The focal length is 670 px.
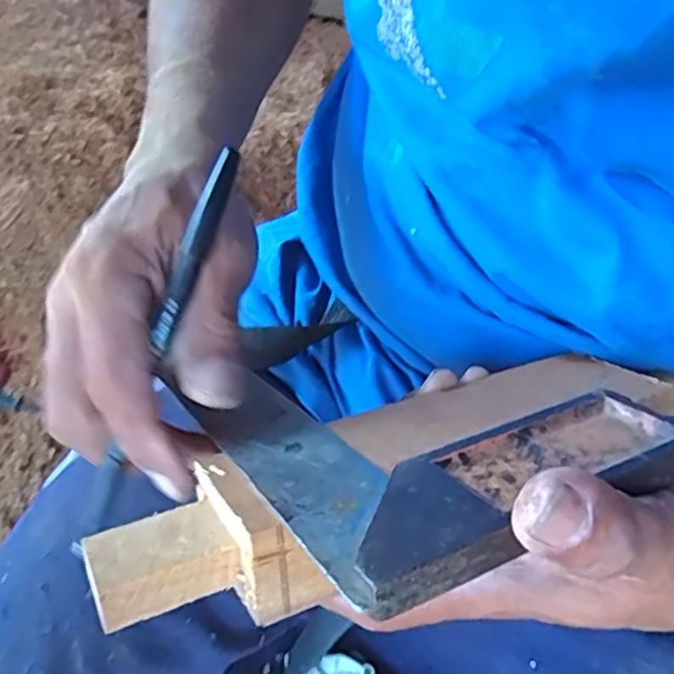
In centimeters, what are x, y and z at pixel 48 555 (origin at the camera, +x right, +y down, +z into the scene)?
(-14.4, 10.9, 33.8)

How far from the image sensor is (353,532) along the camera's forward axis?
175mm

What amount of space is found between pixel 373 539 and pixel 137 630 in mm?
219

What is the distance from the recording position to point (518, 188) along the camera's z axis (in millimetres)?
268

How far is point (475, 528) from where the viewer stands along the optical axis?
0.543 ft

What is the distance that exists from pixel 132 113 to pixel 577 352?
0.77 meters

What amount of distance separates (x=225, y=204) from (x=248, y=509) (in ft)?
0.36

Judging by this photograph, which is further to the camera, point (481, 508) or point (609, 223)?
point (609, 223)

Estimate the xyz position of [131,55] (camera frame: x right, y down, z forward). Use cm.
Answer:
(-33.8, -46.3, 110.9)

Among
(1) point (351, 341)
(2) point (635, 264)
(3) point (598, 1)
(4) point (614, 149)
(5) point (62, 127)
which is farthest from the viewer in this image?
(5) point (62, 127)

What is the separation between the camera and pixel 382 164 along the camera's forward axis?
0.31m

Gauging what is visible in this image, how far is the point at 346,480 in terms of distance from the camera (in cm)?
20.2

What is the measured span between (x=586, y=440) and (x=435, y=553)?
76 mm

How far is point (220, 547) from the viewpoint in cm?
19.0

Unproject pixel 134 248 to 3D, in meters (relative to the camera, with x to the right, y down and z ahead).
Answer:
(-0.071, -0.031, 0.236)

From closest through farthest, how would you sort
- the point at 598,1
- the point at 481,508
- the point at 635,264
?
the point at 481,508
the point at 598,1
the point at 635,264

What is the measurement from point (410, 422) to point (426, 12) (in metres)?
0.15

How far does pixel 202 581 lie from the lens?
0.19 m

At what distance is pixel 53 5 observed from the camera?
1184 mm

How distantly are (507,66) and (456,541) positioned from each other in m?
0.16

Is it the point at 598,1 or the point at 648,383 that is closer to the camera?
the point at 598,1

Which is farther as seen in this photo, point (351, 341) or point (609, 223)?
point (351, 341)

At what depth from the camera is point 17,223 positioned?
2.335ft
